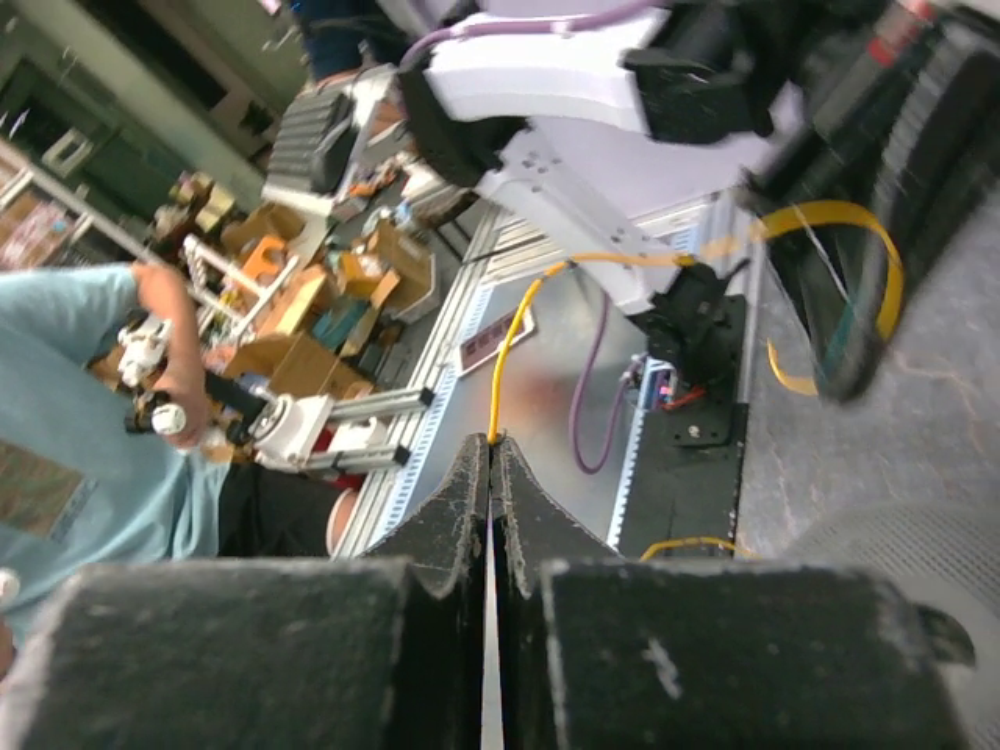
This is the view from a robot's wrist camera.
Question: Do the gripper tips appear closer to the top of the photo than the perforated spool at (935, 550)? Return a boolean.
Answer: True

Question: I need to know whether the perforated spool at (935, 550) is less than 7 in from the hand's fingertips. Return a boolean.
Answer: False

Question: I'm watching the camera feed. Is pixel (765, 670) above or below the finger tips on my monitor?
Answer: Below

